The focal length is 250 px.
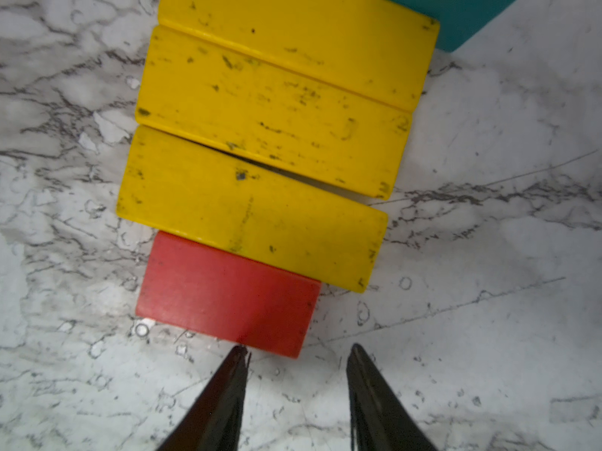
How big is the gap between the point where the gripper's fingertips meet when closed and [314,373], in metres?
0.022

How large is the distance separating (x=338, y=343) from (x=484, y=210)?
0.083m

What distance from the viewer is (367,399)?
0.247 ft

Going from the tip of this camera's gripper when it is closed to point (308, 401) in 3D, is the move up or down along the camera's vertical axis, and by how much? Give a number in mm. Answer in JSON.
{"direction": "down", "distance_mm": 25}

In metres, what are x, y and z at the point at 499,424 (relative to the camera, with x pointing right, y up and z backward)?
(0.095, -0.089, -0.124)

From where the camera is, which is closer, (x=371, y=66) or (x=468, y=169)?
(x=371, y=66)

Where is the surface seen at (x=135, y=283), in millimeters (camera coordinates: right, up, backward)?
(-67, -22, -102)

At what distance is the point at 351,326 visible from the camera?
0.367 ft

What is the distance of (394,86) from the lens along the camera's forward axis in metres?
0.086

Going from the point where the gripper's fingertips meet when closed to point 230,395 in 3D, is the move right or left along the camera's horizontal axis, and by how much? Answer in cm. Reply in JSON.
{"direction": "left", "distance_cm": 2.1}

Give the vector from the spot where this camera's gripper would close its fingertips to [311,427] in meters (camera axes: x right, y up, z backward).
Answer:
(0.005, -0.036, -0.020)

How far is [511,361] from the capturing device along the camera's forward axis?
0.394 feet

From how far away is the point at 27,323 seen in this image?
0.101m

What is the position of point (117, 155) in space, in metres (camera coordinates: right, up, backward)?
(-0.070, 0.025, -0.096)

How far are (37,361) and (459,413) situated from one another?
185mm

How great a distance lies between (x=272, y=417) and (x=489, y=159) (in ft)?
0.463

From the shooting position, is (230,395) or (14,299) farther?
(14,299)

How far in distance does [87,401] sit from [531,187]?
208 mm

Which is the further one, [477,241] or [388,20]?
[477,241]

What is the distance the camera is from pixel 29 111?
0.092 metres

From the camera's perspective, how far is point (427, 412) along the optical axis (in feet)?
0.393

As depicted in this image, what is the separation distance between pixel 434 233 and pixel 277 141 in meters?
0.076

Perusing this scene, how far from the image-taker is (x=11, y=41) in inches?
3.50

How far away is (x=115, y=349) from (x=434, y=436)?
147 millimetres

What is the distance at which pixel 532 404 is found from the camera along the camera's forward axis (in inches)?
4.87
